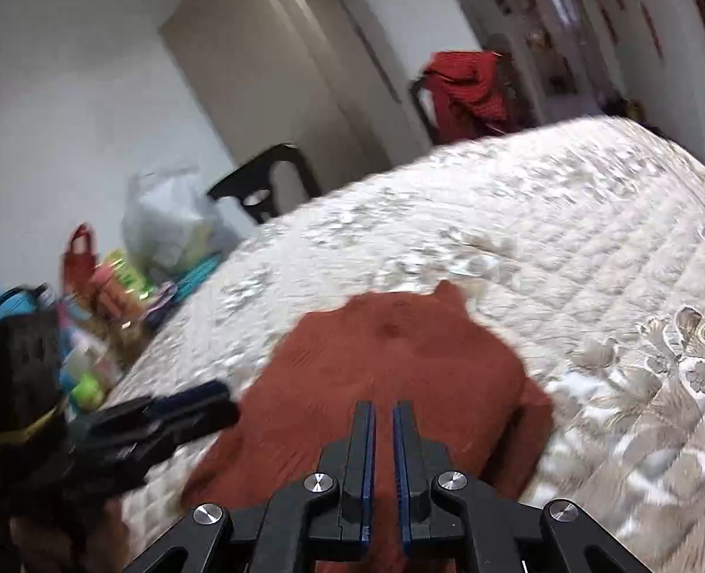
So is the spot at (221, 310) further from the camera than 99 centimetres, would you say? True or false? false
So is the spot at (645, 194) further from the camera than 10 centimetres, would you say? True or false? true
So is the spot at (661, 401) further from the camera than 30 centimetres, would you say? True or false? false
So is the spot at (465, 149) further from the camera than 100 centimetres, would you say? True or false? false
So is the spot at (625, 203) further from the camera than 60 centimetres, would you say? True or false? false
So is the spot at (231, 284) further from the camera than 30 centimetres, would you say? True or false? true
